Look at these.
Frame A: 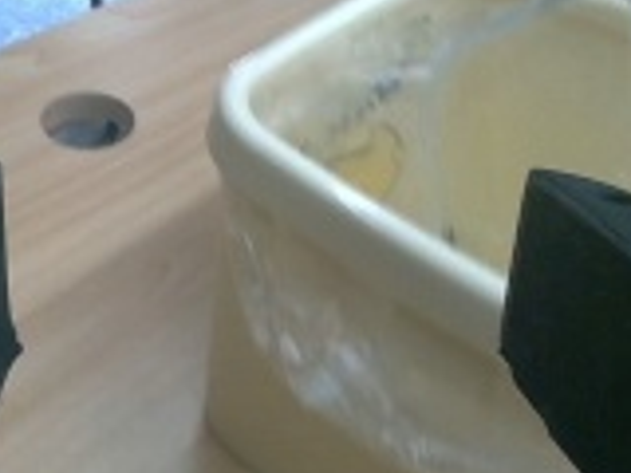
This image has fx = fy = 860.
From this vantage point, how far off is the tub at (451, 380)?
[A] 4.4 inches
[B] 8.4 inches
[B] 8.4 inches
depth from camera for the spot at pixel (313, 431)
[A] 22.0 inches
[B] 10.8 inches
[B] 10.8 inches
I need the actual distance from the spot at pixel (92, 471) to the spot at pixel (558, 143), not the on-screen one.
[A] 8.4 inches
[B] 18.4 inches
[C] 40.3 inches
[A] 8.4 inches
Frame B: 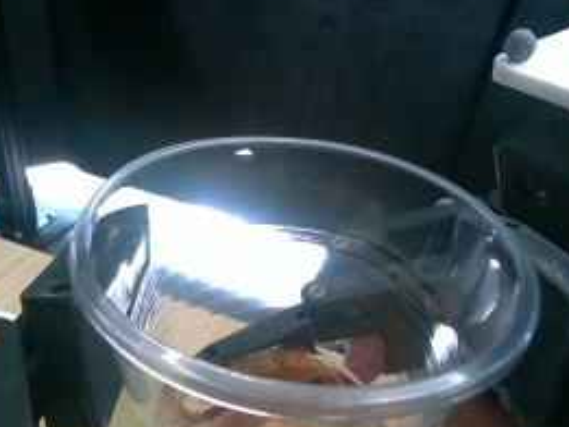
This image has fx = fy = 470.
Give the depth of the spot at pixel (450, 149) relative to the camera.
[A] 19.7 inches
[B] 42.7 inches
[B] 42.7 inches
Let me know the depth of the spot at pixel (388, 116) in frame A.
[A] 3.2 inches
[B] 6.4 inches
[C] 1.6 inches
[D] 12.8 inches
[D] 12.8 inches
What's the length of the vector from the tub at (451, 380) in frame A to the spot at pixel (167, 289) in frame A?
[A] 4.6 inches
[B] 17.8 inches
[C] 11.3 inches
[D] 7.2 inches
[D] 7.2 inches
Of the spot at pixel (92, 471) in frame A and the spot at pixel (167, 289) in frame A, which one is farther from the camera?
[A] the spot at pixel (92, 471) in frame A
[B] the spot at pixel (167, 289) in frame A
[B] the spot at pixel (167, 289) in frame A
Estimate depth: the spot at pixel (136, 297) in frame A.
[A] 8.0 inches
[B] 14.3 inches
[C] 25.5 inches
[B] 14.3 inches
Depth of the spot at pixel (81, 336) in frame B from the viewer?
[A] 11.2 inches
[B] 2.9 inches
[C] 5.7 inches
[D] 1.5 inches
[B] 2.9 inches
